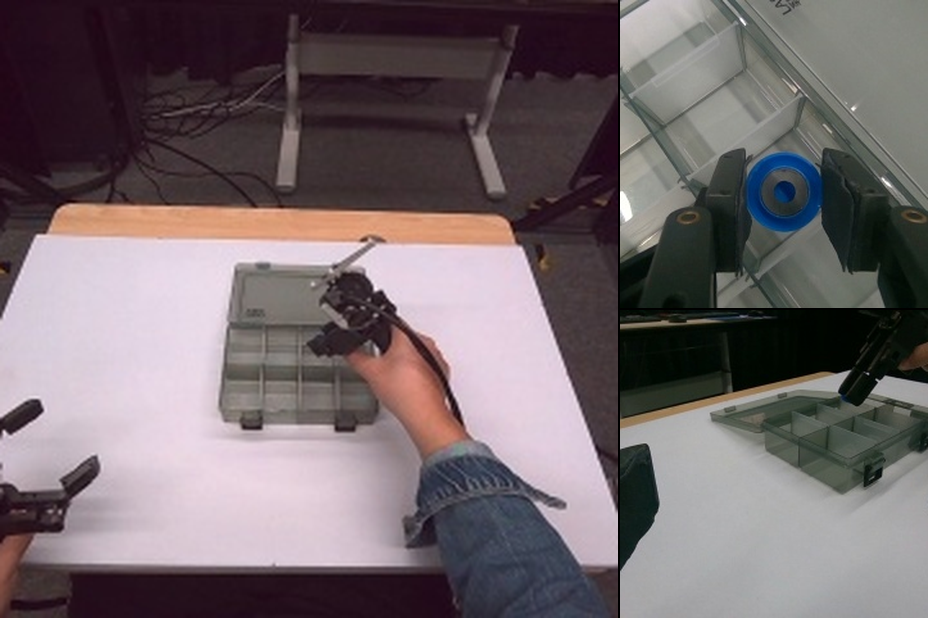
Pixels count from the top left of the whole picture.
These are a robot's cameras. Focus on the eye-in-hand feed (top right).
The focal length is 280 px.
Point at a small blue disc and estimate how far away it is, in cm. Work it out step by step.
Position in the image: (761, 200)
Edge pixels: (785, 151), (785, 231)
Size in pixels = 231 − 151 = 80 px
Physical size ≈ 2.7 cm
Distance = focal length × physical size / size in pixels = 280 × 2.7 / 80 = 9.4 cm
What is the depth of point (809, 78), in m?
0.165
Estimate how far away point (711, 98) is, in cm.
17.0
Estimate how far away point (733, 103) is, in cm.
17.0
